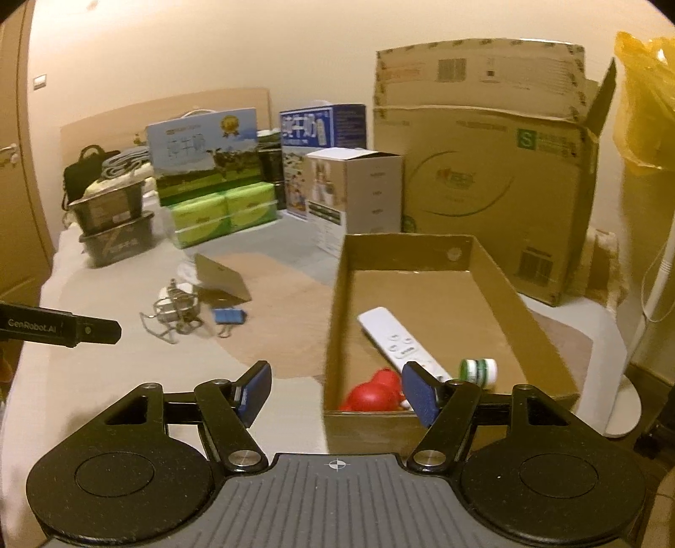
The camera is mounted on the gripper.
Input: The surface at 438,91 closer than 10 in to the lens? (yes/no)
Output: No
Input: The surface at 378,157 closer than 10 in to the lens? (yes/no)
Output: No
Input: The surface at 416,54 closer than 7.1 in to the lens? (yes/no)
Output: No
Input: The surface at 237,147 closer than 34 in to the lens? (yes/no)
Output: Yes
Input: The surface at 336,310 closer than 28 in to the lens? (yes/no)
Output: Yes
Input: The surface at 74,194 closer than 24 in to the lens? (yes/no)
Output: No
